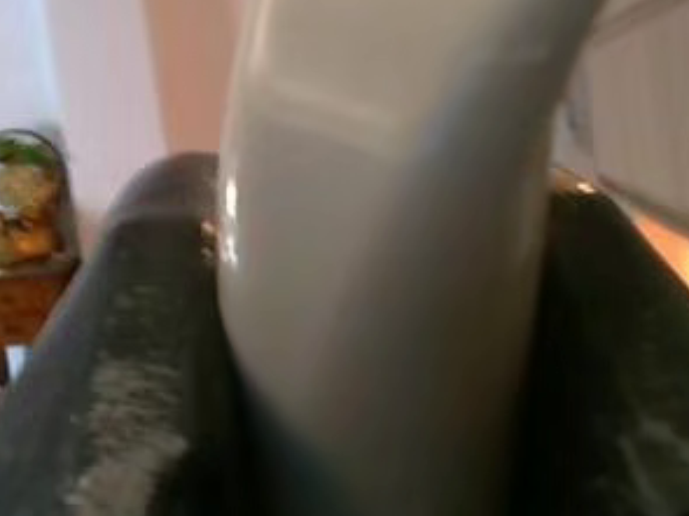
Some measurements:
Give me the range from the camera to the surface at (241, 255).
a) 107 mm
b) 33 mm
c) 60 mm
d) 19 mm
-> c
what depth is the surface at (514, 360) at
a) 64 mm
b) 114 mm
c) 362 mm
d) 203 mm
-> a
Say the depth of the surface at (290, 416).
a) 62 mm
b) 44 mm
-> a
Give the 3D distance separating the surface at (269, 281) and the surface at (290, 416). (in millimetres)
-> 9 mm
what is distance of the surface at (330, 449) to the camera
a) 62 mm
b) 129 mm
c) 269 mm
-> a
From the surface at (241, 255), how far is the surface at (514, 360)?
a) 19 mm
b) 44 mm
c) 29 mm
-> a
